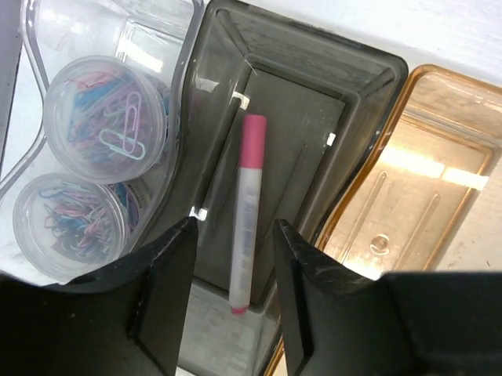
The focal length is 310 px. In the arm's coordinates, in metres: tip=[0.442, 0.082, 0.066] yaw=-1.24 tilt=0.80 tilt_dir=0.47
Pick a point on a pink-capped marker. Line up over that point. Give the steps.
Pink-capped marker: at (255, 123)
Going straight down, the gripper lands at: (242, 216)
Gap right in the picture: about 0.007 m
Gap up in the picture: about 0.051 m
Picture right, in the arm's axes = (cos(yaw), sin(yaw)) = (cos(-1.24), sin(-1.24)) = (0.325, -0.946)
Picture up, in the arm's axes = (-sin(yaw), cos(yaw)) = (0.946, 0.325)
Move = gap right * picture right + gap up * picture up = 0.007 * (0.325, -0.946) + 0.051 * (0.946, 0.325) = (0.051, 0.010) m
New position = tip + move = (0.442, 0.082) + (0.051, 0.010) = (0.493, 0.092) m
Length of the move = sqrt(0.051^2 + 0.010^2) = 0.052 m
Lined up already (within 0.02 m)? 0.052 >= 0.02, so no
